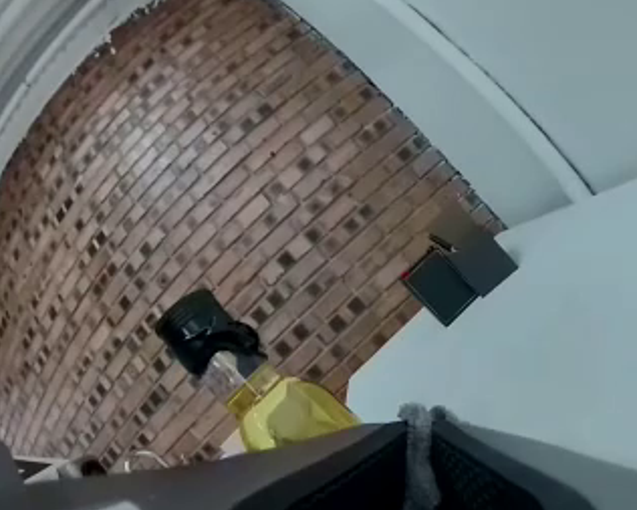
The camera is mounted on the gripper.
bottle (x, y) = (269, 410)
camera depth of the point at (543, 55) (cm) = 30.8
